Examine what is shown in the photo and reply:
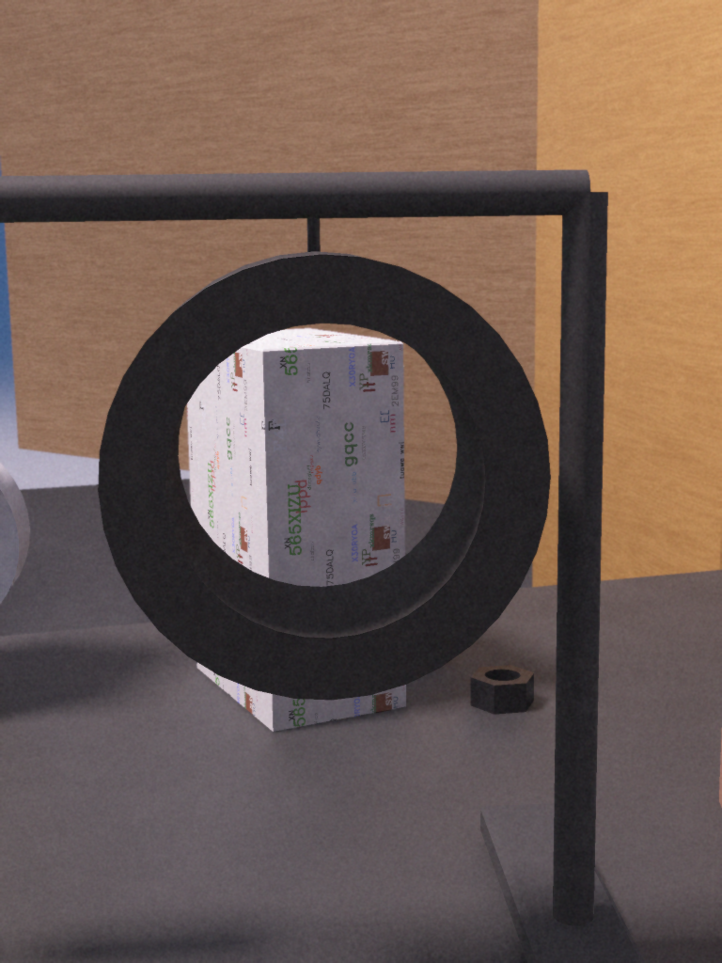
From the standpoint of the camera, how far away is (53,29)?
5397 millimetres

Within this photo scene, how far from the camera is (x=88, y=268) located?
5.49 metres

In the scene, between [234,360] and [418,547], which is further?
[234,360]

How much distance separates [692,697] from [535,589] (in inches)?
7.72

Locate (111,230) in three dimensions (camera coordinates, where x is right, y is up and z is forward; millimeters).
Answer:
(-1004, 1008, 5377)

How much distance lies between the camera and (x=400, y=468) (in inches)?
22.88

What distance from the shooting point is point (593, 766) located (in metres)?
0.38

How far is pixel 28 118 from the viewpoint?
18.257ft

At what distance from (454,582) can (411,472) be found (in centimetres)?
435.5

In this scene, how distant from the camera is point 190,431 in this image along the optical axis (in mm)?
635

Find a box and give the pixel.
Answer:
(303, 478)

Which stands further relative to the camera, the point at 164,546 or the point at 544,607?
the point at 544,607

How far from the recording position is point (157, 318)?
529.9 cm

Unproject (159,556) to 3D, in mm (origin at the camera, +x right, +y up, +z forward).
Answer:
(-48, -18, 318)

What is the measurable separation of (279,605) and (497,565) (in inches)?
2.35

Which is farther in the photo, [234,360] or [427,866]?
[234,360]

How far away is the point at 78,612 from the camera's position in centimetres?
334.8

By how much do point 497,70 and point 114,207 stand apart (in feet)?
13.47
